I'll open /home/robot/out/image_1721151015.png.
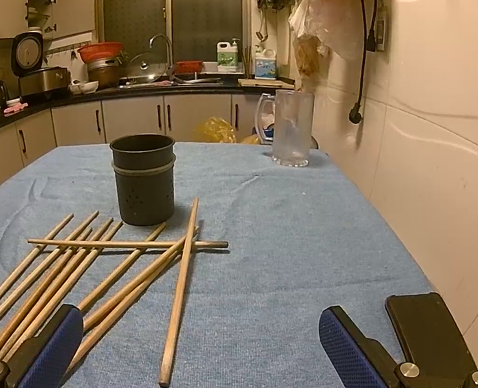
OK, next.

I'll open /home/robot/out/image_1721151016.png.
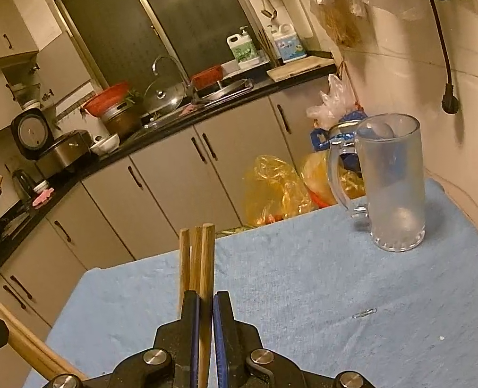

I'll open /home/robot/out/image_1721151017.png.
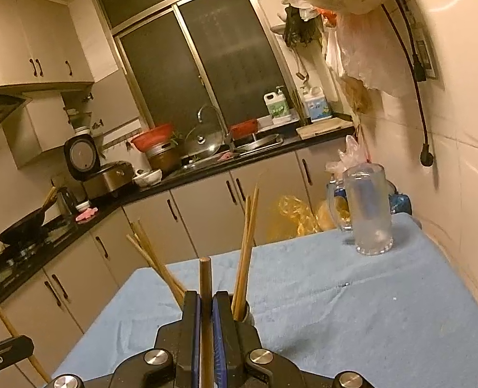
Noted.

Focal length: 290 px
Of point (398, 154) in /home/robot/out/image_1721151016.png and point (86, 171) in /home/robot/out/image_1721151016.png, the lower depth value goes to point (398, 154) in /home/robot/out/image_1721151016.png.
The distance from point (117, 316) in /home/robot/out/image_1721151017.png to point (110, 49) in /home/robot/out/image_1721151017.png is 212 centimetres.
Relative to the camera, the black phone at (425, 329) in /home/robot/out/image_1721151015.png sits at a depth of 21 centimetres.
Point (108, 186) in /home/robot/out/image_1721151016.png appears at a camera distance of 147 centimetres.
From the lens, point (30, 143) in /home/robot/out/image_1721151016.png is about 138 centimetres away.
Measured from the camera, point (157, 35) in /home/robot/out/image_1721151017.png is 195 centimetres away.
